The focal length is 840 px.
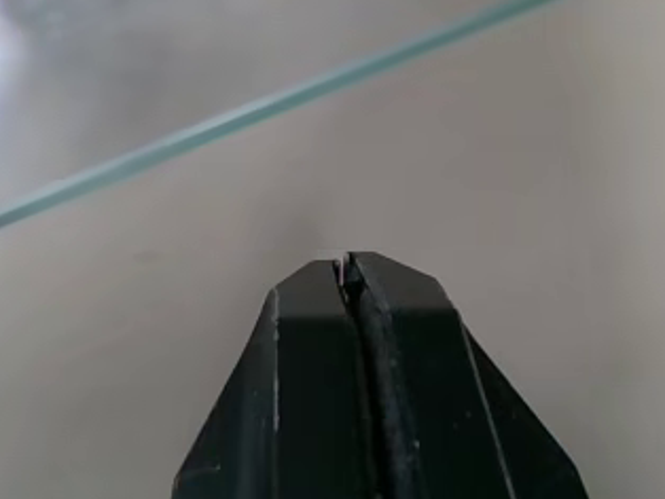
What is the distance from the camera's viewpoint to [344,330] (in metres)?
0.072

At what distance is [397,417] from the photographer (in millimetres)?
66

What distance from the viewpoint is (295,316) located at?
0.244 ft

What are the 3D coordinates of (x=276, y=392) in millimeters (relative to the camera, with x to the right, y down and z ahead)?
(-4, 11, 66)

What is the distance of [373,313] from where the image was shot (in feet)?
0.251

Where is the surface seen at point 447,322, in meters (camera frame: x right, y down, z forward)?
(0.010, 0.006, 0.073)

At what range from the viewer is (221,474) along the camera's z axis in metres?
0.063

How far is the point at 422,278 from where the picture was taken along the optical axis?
0.085 meters

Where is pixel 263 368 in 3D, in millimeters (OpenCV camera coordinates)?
(-6, 10, 70)

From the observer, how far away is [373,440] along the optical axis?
6.7cm

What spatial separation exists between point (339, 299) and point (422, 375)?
0.59 inches

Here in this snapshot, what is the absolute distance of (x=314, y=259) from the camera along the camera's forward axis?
0.314ft

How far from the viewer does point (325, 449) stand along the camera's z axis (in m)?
0.062
